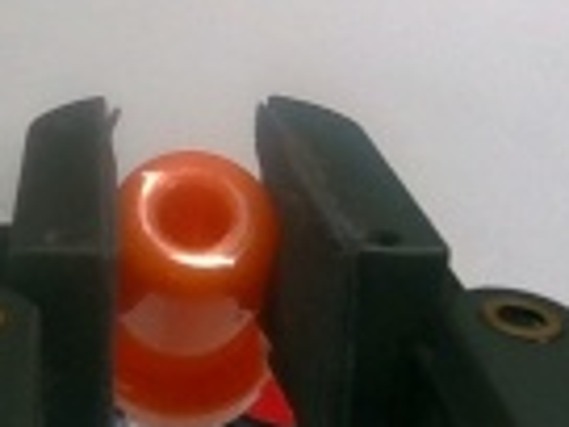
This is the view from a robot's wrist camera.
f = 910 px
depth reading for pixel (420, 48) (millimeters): 365
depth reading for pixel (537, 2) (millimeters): 392
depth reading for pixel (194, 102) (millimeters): 338
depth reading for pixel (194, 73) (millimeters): 355
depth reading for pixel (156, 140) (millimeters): 322
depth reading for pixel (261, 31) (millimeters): 378
